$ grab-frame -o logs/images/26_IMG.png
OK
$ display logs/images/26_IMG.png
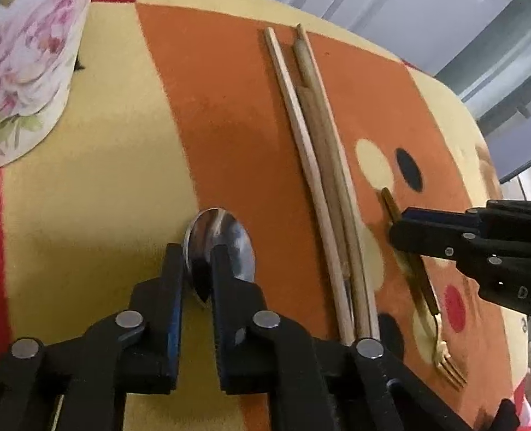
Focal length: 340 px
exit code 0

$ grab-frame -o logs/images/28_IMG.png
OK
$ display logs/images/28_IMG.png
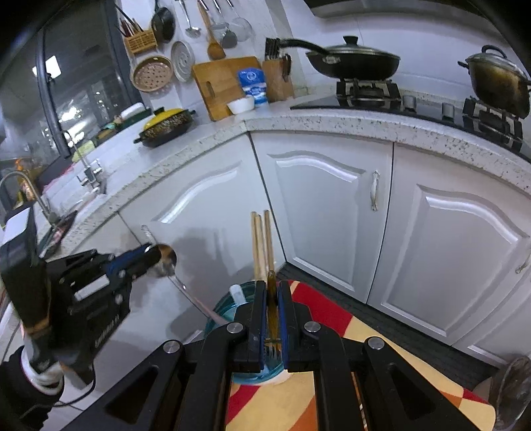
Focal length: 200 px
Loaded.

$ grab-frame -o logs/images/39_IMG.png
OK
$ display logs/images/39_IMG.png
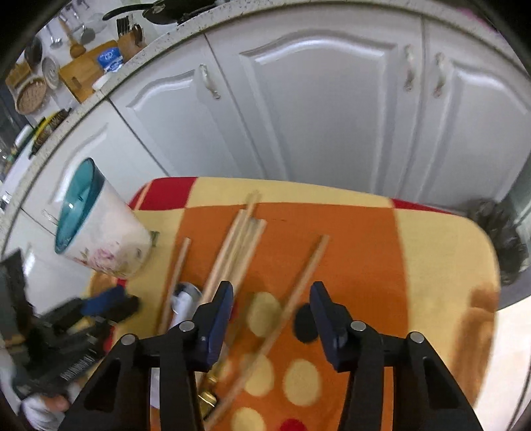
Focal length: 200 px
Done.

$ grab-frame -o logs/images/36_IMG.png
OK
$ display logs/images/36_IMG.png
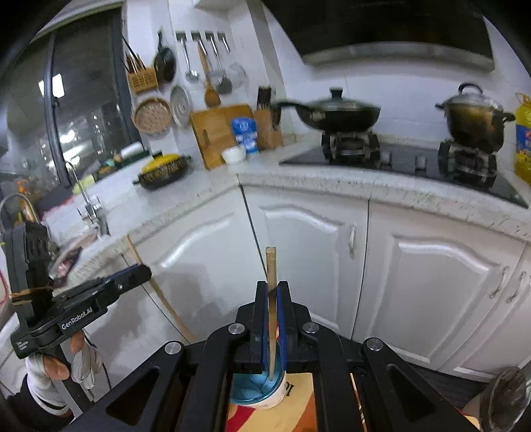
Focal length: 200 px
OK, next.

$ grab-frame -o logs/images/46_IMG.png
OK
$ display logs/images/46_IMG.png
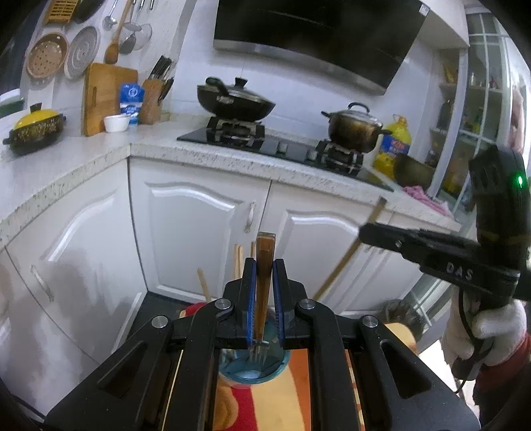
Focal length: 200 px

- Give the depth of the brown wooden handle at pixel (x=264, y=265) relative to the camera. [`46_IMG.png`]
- ~11.5 cm
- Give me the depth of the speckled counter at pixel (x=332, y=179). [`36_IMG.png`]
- ~43.9 cm
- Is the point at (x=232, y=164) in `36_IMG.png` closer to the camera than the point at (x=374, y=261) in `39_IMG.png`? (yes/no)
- no
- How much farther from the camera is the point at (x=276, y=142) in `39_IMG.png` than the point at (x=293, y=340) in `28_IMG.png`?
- 45.4 cm
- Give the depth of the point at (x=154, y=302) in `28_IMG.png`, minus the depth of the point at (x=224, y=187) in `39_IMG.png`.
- 30.5 cm
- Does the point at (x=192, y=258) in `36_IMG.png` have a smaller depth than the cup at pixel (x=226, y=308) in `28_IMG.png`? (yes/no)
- no
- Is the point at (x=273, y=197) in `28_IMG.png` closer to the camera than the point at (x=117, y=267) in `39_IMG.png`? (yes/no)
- no
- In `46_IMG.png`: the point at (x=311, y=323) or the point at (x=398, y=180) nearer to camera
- the point at (x=311, y=323)
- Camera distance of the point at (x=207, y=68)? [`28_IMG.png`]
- ~59.3 cm
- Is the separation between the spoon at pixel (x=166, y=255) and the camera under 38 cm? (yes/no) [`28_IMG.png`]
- yes
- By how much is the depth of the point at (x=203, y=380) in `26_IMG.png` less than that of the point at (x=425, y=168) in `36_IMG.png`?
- 24.8 cm
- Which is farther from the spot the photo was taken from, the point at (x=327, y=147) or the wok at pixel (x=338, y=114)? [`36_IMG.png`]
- the point at (x=327, y=147)
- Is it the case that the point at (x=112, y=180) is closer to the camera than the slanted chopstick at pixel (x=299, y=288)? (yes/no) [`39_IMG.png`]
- no
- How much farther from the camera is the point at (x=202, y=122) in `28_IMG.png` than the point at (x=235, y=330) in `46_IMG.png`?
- 73.5 cm
